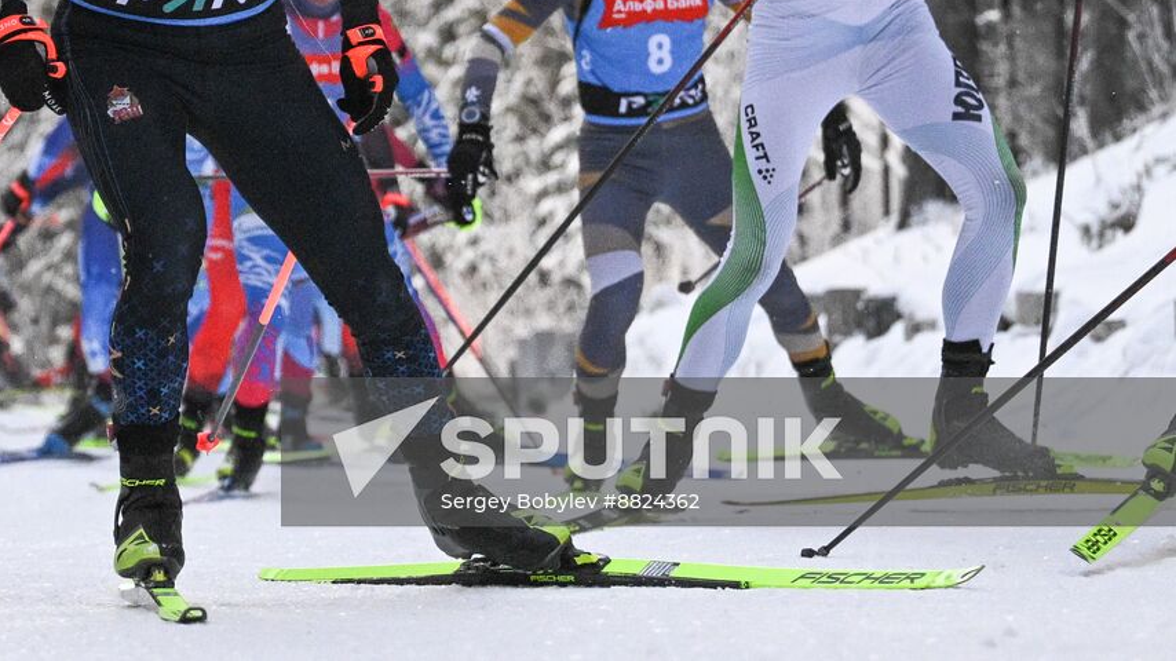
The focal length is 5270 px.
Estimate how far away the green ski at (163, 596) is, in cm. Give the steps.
Edge pixels: (124, 578), (206, 620)
Real span: about 18.8 cm
Apparent span = sqrt((206 - 124)^2 + (620 - 578)^2) = 92 px
Distance = focal length * real span / apparent span = 5270 * 18.8 / 92 = 1076.9 cm
